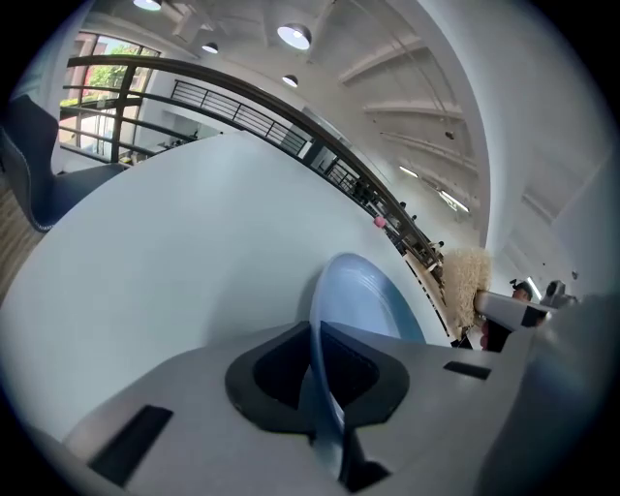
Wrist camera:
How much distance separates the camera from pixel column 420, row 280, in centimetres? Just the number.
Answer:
121.0
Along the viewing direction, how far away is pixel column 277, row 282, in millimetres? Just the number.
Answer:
153
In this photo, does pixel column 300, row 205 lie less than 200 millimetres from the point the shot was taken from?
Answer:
No.
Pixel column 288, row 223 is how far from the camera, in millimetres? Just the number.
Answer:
248
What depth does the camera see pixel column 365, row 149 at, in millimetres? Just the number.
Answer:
5305
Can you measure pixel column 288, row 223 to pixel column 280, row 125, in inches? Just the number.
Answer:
245.9
